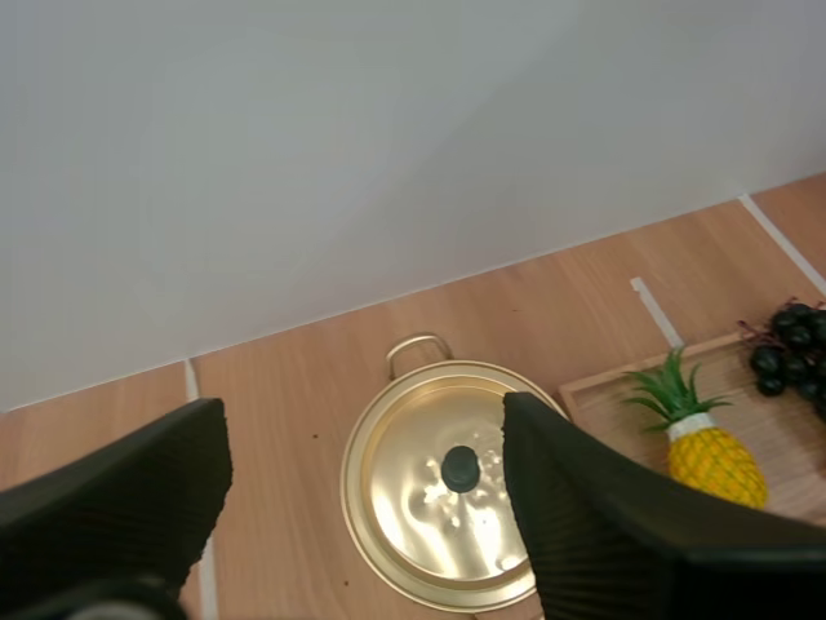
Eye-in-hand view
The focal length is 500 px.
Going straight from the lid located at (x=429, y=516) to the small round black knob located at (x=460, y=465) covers 1.7 inches.
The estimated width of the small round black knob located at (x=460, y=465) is 1.0 inches.
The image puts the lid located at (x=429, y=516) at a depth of 13.3 inches.
